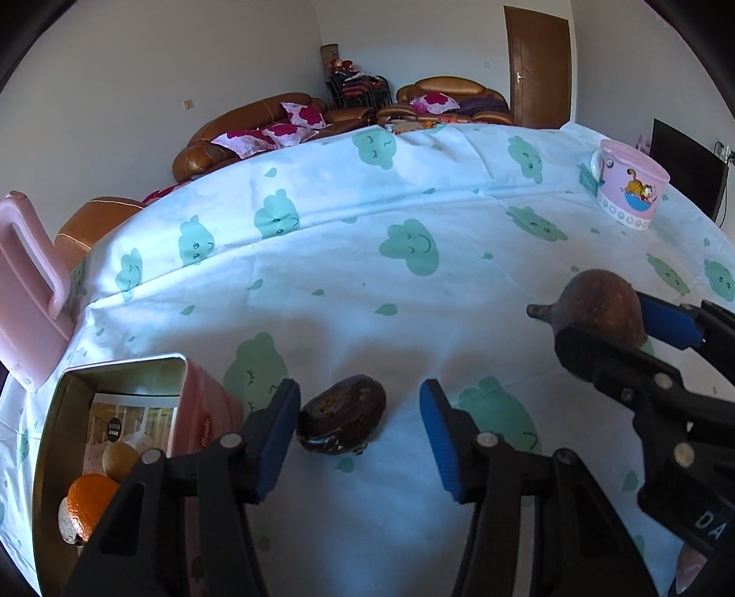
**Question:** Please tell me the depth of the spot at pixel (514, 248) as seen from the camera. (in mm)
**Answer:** 201 mm.

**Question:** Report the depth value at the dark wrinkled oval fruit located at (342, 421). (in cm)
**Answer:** 10.5 cm.

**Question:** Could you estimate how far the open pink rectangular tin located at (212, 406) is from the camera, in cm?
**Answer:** 10.7 cm.

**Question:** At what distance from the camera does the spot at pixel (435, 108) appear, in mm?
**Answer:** 2485 mm.

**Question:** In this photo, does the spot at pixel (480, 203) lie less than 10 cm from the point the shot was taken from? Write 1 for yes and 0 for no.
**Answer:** 0

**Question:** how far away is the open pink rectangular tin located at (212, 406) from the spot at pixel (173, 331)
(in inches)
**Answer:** 4.5 in.

